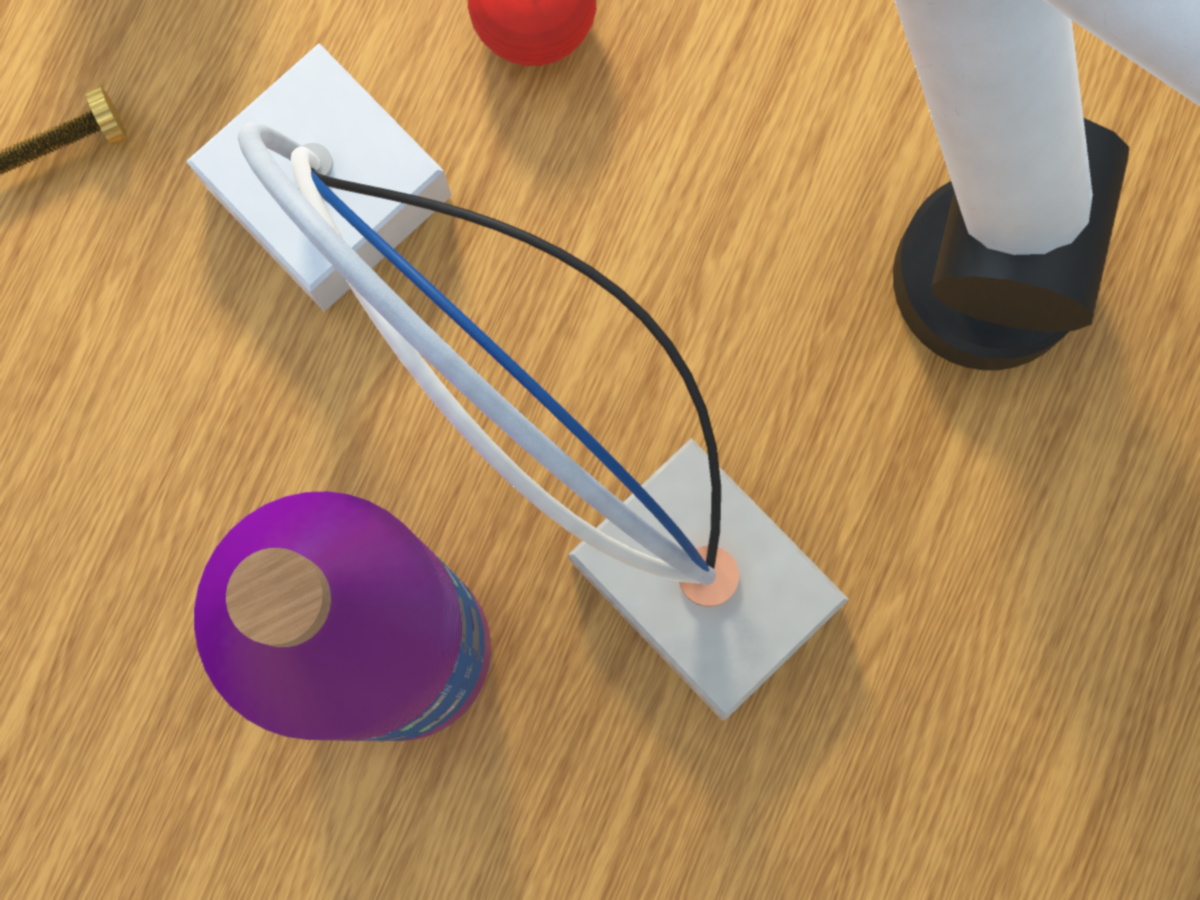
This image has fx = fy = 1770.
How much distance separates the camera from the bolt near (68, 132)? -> Its depth is about 88.2cm.
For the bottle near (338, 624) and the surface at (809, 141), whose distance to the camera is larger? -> The surface at (809, 141) is the more distant one.
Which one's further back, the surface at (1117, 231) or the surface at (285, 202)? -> The surface at (1117, 231) sits farther back.
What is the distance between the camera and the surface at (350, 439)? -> Maybe 87.4cm.
